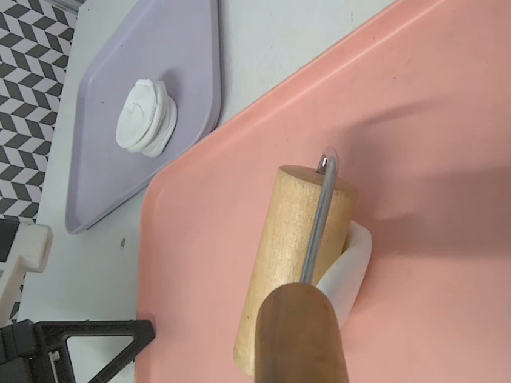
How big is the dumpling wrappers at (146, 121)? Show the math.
Actual span: about 6.4 cm
Opposite edges: (138, 152), (158, 81)
Span in pixels = sqrt((158 - 138)^2 + (152 - 81)^2) = 74 px
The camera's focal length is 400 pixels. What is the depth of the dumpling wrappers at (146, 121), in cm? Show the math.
Distance from the camera = focal length * actual span / span in pixels = 400 * 6.4 / 74 = 34.6 cm
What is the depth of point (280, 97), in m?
0.265
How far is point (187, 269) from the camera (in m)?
0.312
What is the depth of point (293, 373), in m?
0.085
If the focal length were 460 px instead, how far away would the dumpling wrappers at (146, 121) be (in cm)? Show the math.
Distance from the camera = focal length * actual span / span in pixels = 460 * 6.4 / 74 = 39.8 cm
